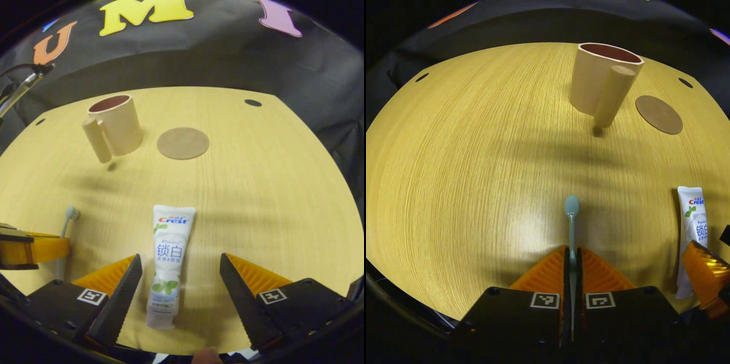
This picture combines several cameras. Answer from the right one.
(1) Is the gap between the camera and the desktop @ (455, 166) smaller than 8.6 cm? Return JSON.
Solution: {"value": false}
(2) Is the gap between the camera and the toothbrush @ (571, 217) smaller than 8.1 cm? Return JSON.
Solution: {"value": false}
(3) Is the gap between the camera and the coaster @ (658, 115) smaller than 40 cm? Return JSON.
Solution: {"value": true}
